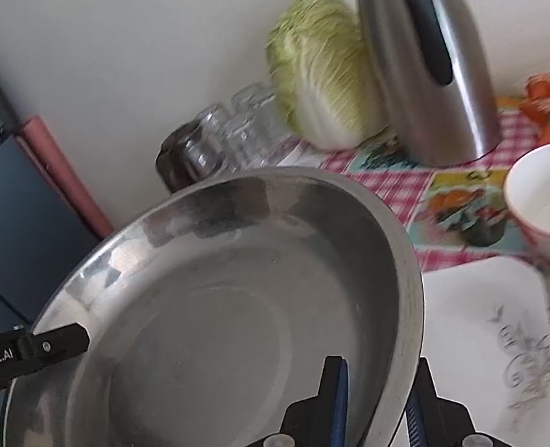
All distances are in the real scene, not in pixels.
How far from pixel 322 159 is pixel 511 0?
0.349 metres

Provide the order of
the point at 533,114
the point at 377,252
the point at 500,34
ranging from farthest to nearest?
the point at 500,34
the point at 533,114
the point at 377,252

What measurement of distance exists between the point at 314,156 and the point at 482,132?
0.254m

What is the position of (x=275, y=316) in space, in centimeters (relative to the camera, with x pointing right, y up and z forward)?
(0.0, -4.1, 17.5)

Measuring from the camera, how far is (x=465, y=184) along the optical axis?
36.9 cm

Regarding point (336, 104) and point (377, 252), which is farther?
point (336, 104)

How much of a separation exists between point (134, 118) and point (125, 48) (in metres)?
0.216

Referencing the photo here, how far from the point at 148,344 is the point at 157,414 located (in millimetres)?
43

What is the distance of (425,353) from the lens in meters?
0.253

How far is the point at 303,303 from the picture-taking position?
0.566 feet

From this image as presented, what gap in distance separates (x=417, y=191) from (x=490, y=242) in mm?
116

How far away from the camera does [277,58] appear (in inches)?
17.54

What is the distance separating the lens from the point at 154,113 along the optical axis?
94.8cm

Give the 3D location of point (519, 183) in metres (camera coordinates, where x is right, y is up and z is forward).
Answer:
(0.184, 0.035, 0.262)

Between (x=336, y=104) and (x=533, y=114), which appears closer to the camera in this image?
(x=533, y=114)

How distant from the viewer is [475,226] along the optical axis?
318mm

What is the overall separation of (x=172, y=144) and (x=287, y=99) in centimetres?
21.2

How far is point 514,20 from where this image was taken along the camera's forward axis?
41.2cm

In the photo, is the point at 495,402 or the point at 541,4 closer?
the point at 495,402

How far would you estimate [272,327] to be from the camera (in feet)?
0.561

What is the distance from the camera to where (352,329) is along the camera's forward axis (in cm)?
15.0

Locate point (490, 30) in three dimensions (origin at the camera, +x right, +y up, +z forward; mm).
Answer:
(275, 277, 442)

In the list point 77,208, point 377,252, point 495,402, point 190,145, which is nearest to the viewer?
point 377,252
